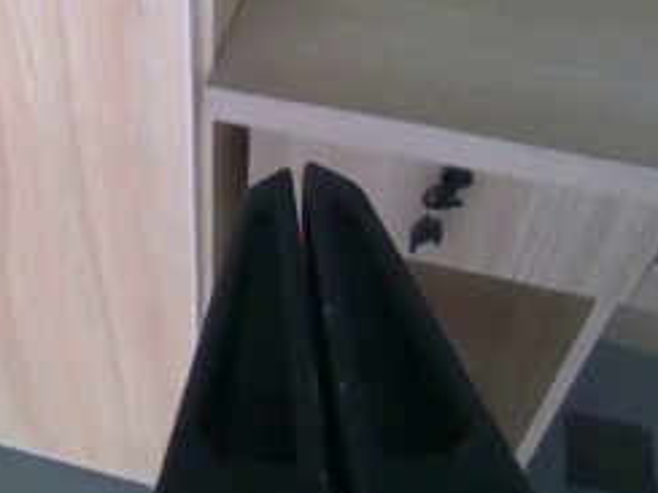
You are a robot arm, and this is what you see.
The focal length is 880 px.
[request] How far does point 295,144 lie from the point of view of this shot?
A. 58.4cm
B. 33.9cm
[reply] A
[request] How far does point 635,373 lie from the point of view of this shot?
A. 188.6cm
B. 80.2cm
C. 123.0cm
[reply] C
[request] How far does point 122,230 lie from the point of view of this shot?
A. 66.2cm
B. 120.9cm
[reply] A
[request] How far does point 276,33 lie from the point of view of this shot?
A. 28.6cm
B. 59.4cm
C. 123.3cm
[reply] B
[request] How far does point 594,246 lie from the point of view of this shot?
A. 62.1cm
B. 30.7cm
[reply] A
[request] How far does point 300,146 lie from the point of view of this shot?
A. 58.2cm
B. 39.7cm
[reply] A
